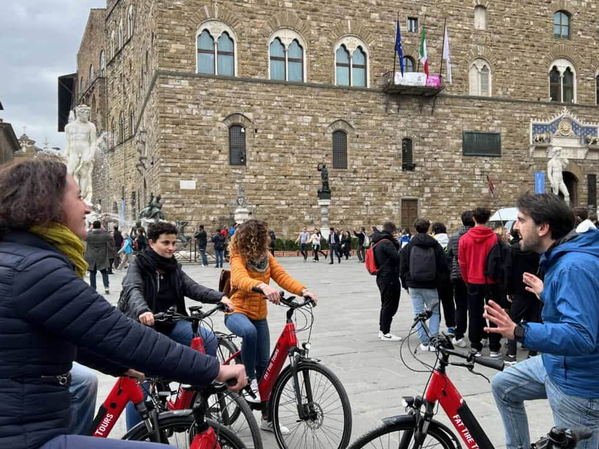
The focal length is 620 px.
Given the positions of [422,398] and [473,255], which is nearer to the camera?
[422,398]

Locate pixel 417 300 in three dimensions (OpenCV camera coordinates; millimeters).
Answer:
(1454, 940, 7622)

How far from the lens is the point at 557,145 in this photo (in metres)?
29.0

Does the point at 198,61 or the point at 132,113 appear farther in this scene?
the point at 132,113

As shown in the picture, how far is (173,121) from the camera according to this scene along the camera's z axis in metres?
23.7

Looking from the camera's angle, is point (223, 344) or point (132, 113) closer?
point (223, 344)

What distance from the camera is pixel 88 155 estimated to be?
20738mm

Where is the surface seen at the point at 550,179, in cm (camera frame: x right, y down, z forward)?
(1147, -204, 2804)

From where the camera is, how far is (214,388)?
229cm

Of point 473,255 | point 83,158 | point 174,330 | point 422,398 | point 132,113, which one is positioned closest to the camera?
point 422,398

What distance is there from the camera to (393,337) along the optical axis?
7825mm

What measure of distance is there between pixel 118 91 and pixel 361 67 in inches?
585

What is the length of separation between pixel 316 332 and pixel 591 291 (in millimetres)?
6055

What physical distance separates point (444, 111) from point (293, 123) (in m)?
7.04

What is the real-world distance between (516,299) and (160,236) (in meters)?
3.96

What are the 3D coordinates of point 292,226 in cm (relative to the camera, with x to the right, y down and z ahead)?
(-27, 6, 2546)

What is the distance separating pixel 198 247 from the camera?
2087 cm

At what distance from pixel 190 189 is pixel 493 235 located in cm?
1823

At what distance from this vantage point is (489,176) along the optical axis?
28093 mm

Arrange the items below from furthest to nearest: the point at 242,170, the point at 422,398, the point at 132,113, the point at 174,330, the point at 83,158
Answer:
1. the point at 132,113
2. the point at 242,170
3. the point at 83,158
4. the point at 174,330
5. the point at 422,398

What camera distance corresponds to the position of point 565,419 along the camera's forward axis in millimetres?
2677

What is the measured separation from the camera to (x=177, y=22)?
77.1 ft

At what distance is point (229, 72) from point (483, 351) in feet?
63.6
